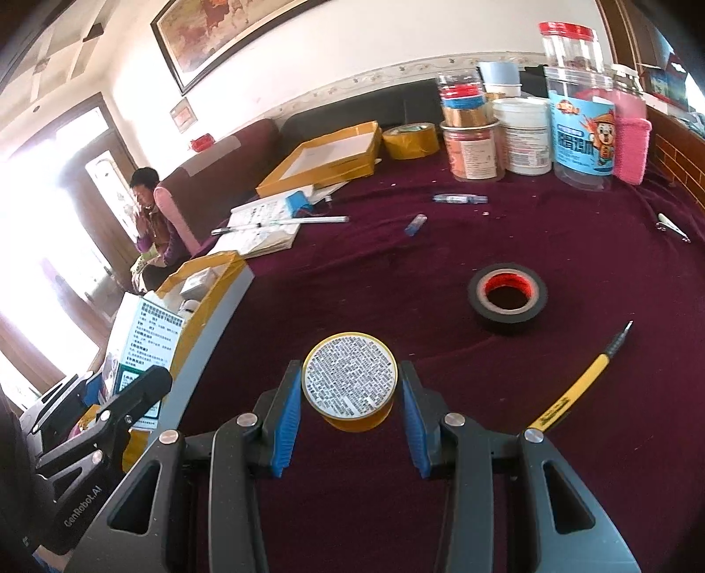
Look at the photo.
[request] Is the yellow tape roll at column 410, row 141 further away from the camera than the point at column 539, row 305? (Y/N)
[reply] Y.
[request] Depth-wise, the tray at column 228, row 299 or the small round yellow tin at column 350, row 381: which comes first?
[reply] The small round yellow tin.
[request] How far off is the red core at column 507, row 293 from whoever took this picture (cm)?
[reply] About 18.7 centimeters.
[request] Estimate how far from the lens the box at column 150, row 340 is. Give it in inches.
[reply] About 4.8 inches.
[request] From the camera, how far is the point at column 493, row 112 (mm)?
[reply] About 257 millimeters.
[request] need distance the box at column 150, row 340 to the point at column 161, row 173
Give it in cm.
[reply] About 331.4 centimeters.
